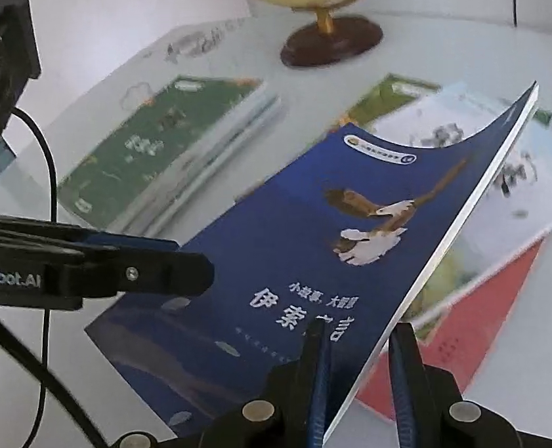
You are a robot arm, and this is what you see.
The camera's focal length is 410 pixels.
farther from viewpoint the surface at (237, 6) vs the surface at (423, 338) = The surface at (237, 6).
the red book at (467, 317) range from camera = 193 mm.
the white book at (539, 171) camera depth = 222 mm.
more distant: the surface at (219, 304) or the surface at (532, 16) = The surface at (532, 16).
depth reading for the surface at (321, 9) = 449 mm.
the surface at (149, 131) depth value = 420 mm.
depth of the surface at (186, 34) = 806 mm.
